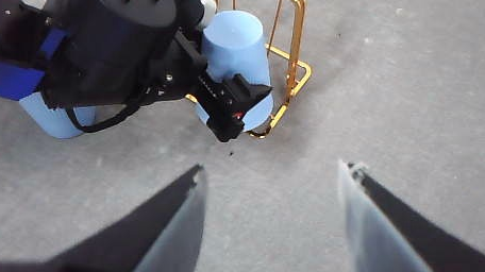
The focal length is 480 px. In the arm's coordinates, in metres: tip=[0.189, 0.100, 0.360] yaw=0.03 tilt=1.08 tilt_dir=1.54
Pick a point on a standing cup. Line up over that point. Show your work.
Standing cup: pixel (56, 118)
Going straight down, the gripper lands: below the image
Gap right in the image ≈ -0.191 m
Gap up in the image ≈ 0.218 m
Image right, in the arm's axes = (cos(yaw), sin(yaw)) = (cos(0.03), sin(0.03)) = (1.000, 0.030)
Image up, in the arm's axes = (-sin(yaw), cos(yaw)) = (-0.030, 1.000)
Move = gap right × image right + gap up × image up = -0.191 × (1.000, 0.030) + 0.218 × (-0.030, 1.000) = (-0.198, 0.212) m
New position = tip + move = (0.189, 0.100) + (-0.198, 0.212) = (-0.009, 0.312) m
Length of the move = √((-0.198)² + 0.212²) = 0.290 m
Lined up before the move (within 0.02 m)? 0.290 ≥ 0.02, so no
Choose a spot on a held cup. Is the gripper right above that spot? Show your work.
Held cup: pixel (237, 48)
Going straight down, the gripper lands: below the image
Gap right in the image ≈ -0.018 m
Gap up in the image ≈ 0.209 m
Image right, in the arm's axes = (cos(yaw), sin(yaw)) = (cos(0.03), sin(0.03)) = (1.000, 0.030)
Image up, in the arm's axes = (-sin(yaw), cos(yaw)) = (-0.030, 1.000)
Move = gap right × image right + gap up × image up = -0.018 × (1.000, 0.030) + 0.209 × (-0.030, 1.000) = (-0.024, 0.208) m
New position = tip + move = (0.189, 0.100) + (-0.024, 0.208) = (0.165, 0.308) m
Length of the move = √((-0.024)² + 0.208²) = 0.209 m
Lined up (within 0.02 m)? 0.209 ≥ 0.02, so no
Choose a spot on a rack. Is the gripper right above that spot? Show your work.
Rack: pixel (296, 33)
Going straight down, the gripper lands: below the image
Gap right in the image ≈ 0.038 m
Gap up in the image ≈ 0.282 m
Image right, in the arm's axes = (cos(yaw), sin(yaw)) = (cos(0.03), sin(0.03)) = (1.000, 0.030)
Image up, in the arm's axes = (-sin(yaw), cos(yaw)) = (-0.030, 1.000)
Move = gap right × image right + gap up × image up = 0.038 × (1.000, 0.030) + 0.282 × (-0.030, 1.000) = (0.030, 0.283) m
New position = tip + move = (0.189, 0.100) + (0.030, 0.283) = (0.219, 0.383) m
Length of the move = √(0.030² + 0.283²) = 0.285 m
Lined up (within 0.02 m)? 0.285 ≥ 0.02, so no
